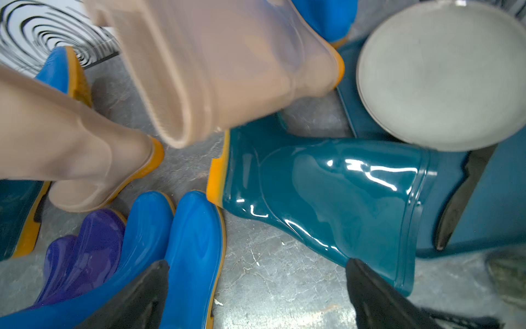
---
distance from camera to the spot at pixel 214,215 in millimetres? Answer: 283 mm
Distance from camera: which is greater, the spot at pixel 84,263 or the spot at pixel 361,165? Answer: The spot at pixel 84,263
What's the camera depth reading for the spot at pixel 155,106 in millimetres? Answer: 110 mm
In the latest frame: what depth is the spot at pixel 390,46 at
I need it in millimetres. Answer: 276 mm
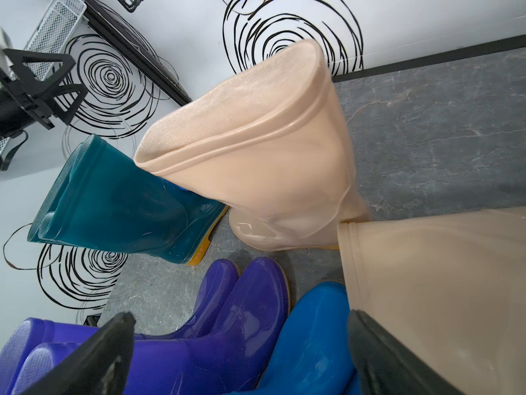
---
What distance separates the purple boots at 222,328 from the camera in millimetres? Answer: 298 mm
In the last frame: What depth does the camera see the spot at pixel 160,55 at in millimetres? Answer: 646 mm
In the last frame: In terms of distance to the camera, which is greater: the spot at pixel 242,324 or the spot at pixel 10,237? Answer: The spot at pixel 10,237
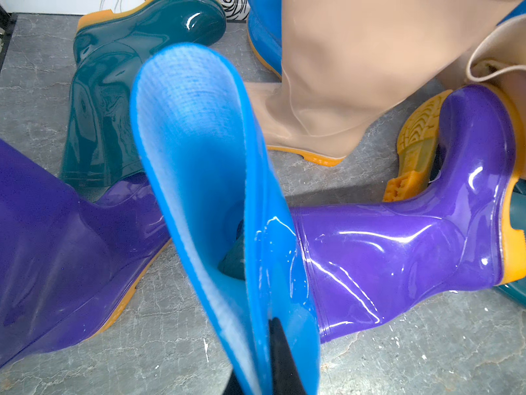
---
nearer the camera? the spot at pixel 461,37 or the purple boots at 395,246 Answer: The spot at pixel 461,37
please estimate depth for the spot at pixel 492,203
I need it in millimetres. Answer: 257 mm
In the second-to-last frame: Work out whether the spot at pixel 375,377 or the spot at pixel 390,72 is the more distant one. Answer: The spot at pixel 390,72
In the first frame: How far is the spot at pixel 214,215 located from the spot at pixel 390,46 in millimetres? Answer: 357 mm
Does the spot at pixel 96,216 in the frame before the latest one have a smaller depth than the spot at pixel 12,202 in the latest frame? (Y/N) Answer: N
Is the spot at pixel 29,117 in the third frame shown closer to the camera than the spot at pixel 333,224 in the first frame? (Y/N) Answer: N
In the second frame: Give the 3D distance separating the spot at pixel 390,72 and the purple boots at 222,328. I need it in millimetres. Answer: 464 mm
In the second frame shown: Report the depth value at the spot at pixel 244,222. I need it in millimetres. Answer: 386 mm
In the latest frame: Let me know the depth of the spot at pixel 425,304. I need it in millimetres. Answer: 321 mm
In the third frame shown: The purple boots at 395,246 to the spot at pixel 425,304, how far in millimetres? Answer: 130 mm
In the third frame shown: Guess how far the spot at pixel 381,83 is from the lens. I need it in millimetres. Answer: 213 mm
